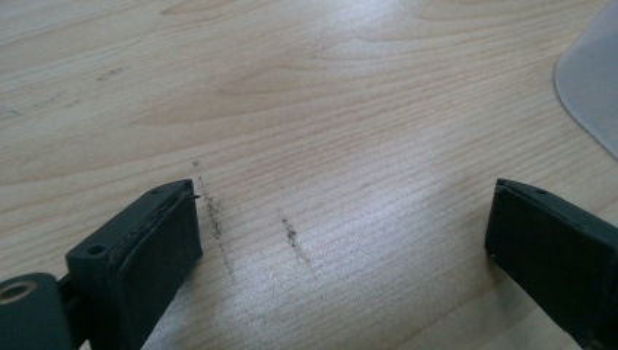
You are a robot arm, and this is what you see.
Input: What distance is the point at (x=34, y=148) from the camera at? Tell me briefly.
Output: Somewhere near 4.5 in.
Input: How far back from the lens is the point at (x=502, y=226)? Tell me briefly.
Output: 3.1 in from the camera.
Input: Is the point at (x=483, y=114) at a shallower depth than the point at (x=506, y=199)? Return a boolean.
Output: False
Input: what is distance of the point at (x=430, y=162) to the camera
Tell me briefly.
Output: It's about 4.4 in away.
